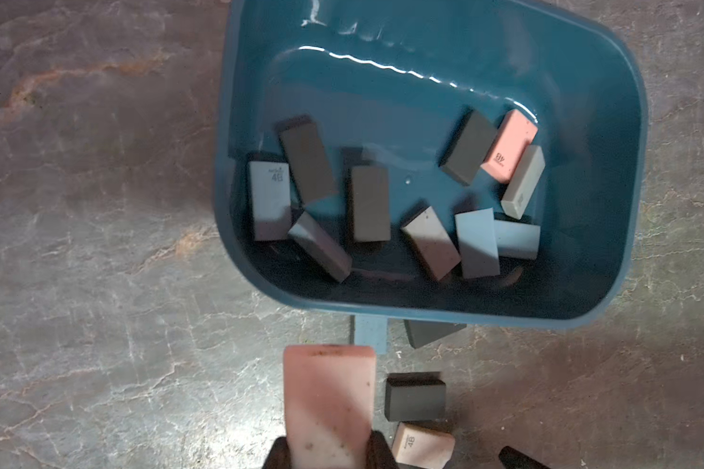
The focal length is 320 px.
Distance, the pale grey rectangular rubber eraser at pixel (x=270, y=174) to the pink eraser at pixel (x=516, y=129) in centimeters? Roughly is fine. About 18cm.
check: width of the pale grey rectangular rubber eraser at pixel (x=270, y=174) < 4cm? Yes.
